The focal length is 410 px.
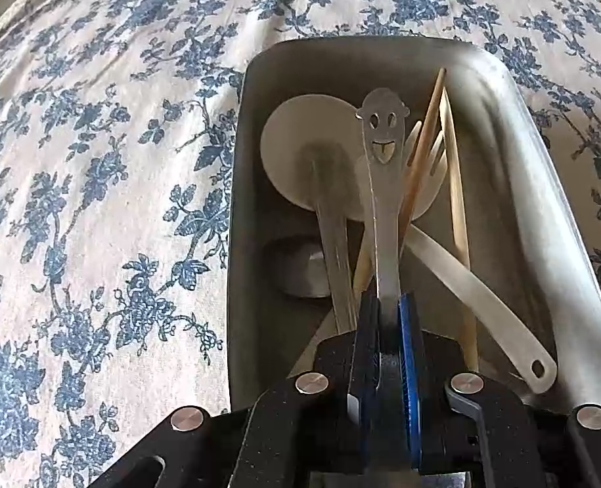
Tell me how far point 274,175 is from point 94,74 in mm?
194

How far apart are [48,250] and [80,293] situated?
3.7 cm

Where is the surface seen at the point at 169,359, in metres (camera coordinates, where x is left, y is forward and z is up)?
(0.058, 0.165, -0.050)

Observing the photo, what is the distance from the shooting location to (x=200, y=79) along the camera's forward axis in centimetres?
23.8

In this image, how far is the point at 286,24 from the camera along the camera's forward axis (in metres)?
0.27

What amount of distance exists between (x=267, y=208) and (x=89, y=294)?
10.1cm

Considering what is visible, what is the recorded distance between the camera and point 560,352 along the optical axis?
0.13 metres

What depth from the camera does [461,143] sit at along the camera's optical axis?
201 millimetres

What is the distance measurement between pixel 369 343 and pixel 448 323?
79 millimetres

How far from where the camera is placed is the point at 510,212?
179 millimetres

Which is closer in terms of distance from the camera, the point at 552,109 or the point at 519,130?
the point at 519,130

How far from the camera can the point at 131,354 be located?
0.17 metres

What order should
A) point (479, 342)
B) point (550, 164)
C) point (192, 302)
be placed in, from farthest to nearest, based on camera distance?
point (192, 302), point (479, 342), point (550, 164)

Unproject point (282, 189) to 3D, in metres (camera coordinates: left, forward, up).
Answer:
(0.008, 0.172, 0.023)

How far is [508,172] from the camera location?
0.17 metres

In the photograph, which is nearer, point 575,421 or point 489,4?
point 575,421

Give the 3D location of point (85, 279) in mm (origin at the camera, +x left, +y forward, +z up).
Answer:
(111, 184, -20)

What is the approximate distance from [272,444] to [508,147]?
0.16 m

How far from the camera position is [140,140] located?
0.728ft

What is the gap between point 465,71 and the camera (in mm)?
171

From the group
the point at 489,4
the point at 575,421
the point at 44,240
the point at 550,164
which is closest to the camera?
the point at 575,421

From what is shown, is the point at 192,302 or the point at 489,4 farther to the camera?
the point at 489,4
